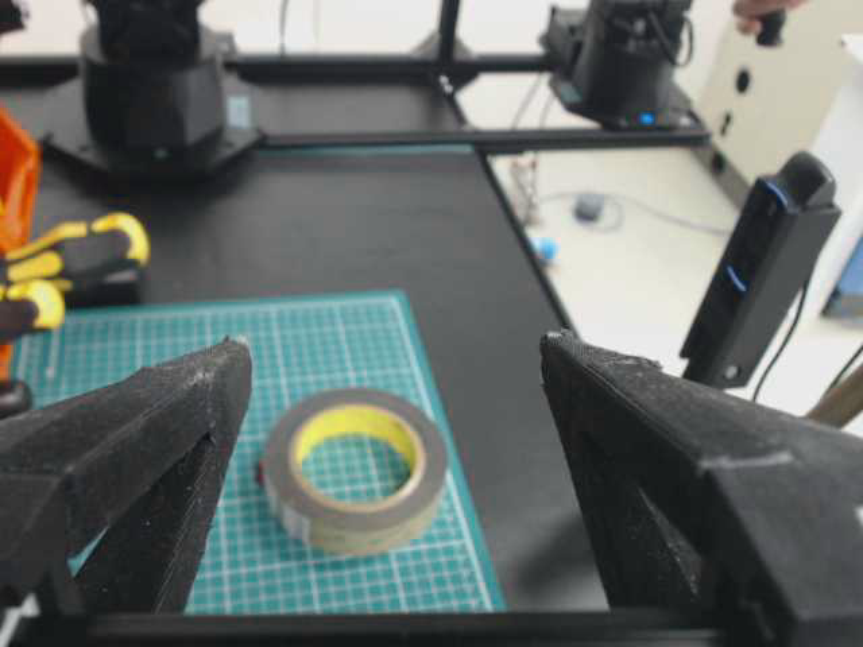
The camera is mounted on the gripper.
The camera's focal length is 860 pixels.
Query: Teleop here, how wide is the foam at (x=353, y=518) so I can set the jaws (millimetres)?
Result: Approximately 116 mm.
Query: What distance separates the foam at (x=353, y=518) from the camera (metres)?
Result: Approximately 0.512 m.
